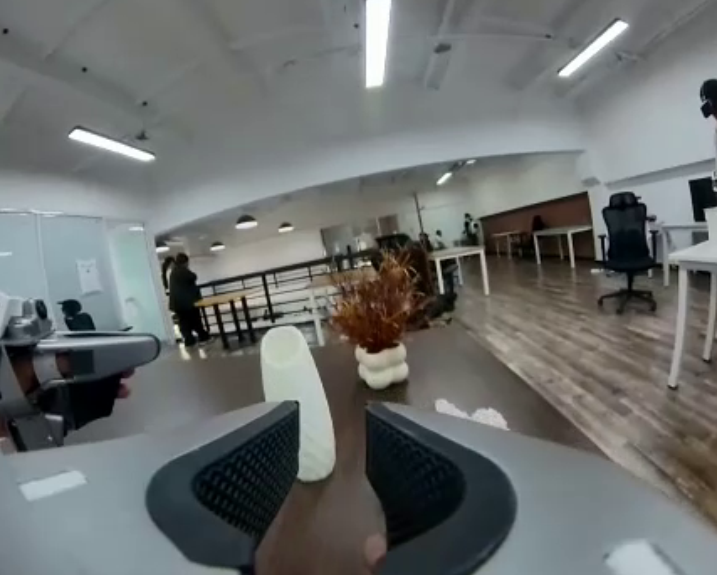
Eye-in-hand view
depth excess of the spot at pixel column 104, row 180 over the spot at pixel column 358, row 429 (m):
2.25
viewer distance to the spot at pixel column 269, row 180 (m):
3.52
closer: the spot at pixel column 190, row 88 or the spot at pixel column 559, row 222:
spot at pixel column 190, row 88
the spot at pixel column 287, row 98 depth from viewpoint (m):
3.10
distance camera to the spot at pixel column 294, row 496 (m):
0.26
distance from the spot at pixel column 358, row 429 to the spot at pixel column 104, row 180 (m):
4.90
